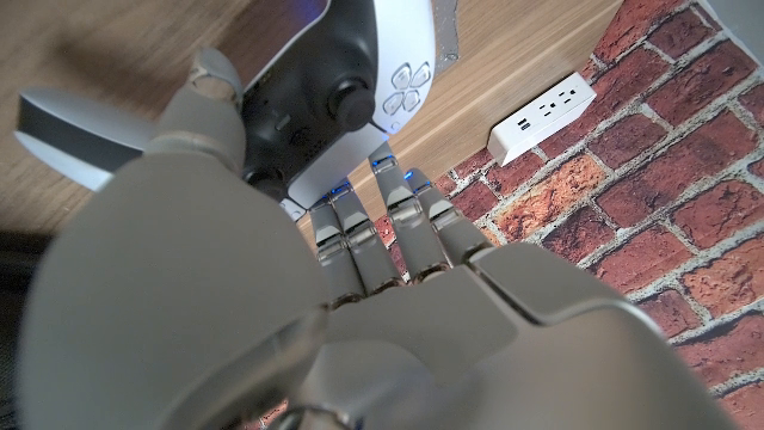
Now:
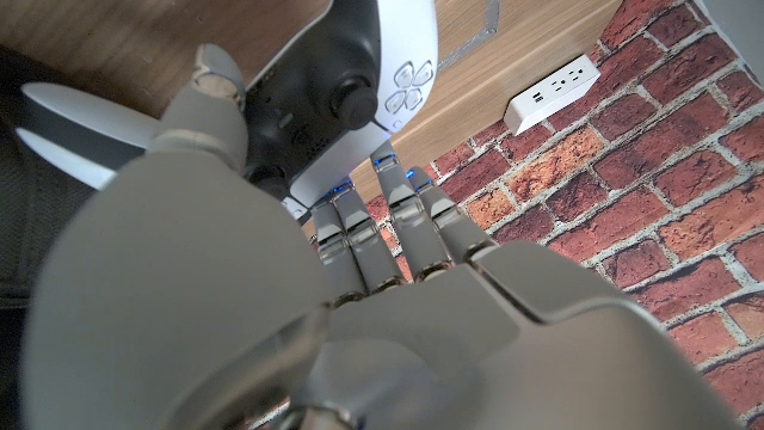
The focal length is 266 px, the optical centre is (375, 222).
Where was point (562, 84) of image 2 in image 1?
[552, 107]
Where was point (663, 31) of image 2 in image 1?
[667, 40]
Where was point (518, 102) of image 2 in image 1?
[501, 130]
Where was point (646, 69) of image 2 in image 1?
[650, 85]
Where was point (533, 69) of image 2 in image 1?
[517, 92]
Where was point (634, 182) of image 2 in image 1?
[646, 218]
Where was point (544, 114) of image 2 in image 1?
[535, 140]
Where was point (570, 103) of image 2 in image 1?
[563, 126]
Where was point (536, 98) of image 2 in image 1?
[522, 125]
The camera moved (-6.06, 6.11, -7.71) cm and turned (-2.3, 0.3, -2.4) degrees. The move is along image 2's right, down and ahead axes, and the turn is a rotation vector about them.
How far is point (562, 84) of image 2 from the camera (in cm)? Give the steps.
Same point in image 1: (552, 107)
Lens distortion: small, but non-square pixels can throw off triangulation
Depth by eye ≈ 46.0 cm
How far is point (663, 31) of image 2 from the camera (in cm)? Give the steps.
Same point in image 1: (667, 40)
Lens distortion: small, but non-square pixels can throw off triangulation
Depth by eye ≈ 46.9 cm
